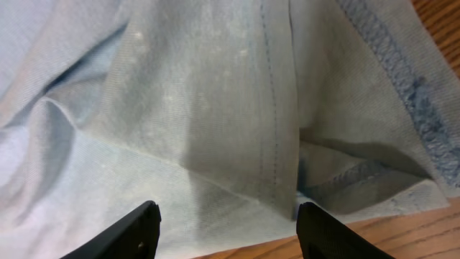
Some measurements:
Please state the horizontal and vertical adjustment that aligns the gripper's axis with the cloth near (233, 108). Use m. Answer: The gripper should go 0.003 m right and 0.036 m up.
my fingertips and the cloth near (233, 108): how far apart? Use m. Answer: Looks like 0.044 m.
